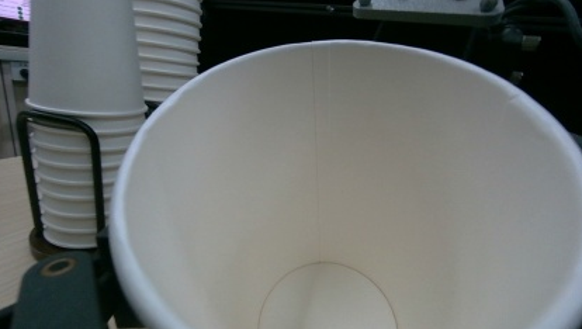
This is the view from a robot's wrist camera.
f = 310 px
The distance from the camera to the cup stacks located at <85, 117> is 231 millimetres.
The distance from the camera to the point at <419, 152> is 101 millimetres.
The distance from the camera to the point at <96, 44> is 227 millimetres.
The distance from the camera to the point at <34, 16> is 220 millimetres.
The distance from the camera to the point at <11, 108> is 1352 millimetres.
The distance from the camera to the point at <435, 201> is 101 millimetres.
